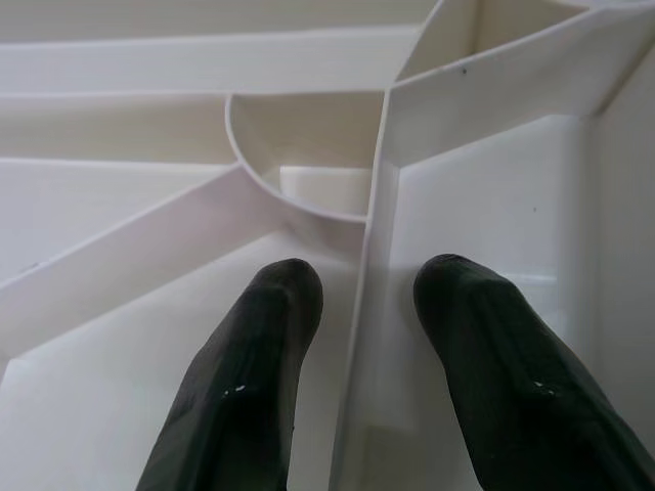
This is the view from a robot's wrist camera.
Input: Which of the two, the thin rib @ x=373, y=205 or point x=508, y=348, is further from the camera? Answer in a sentence.
Output: In terms of distance to the camera, between the thin rib @ x=373, y=205 and point x=508, y=348 the larger belongs to the thin rib @ x=373, y=205.
Input: Estimate the camera's range to point x=413, y=199. Answer in a sentence.
Output: From the lens, point x=413, y=199 is about 0.118 m away.
Input: In this picture, how far from the camera is point x=497, y=366? Answer in a sentence.
Output: Point x=497, y=366 lies at roughly 0.062 m from the camera.
Input: Depth to point x=221, y=367, please. Answer in a sentence.
Output: Along the camera's viewing axis, point x=221, y=367 is 0.062 m out.
Input: Which is farther out, point x=128, y=298 or point x=593, y=174? Answer in a sentence.
Output: Depth comparison of point x=128, y=298 and point x=593, y=174: the farther is point x=128, y=298.
Input: distance point x=128, y=298 and the thin rib @ x=373, y=205
Answer in a sentence.
Output: Point x=128, y=298 and the thin rib @ x=373, y=205 are 0.087 m apart.
Input: Straight-line distance, point x=508, y=348 to point x=413, y=199? Answer in a sentence.
Output: Measured point to point, point x=508, y=348 and point x=413, y=199 are 0.062 m apart.
Input: At what distance from the camera does point x=380, y=388 appear? Answer in a sentence.
Output: Seen from the camera, point x=380, y=388 lies at a depth of 0.104 m.
